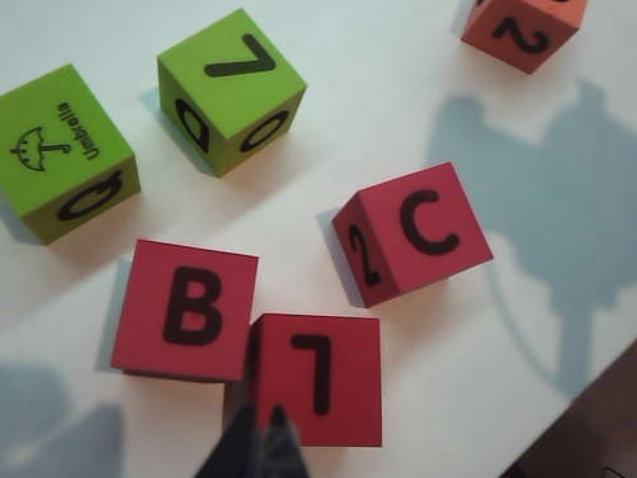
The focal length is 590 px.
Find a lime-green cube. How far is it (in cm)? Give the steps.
Location: (52, 149)
Endpoints: (16, 88), (92, 216)
Size in pixels = √((92 − 16)² + (216 − 88)²) = 149 px
Physical size ≈ 6.5 cm
Depth = focal length × physical size ÷ size in pixels = 590 × 6.5 ÷ 149 = 25.7 cm
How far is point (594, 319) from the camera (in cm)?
32.9
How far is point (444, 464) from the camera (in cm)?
28.7
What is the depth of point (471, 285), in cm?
31.9
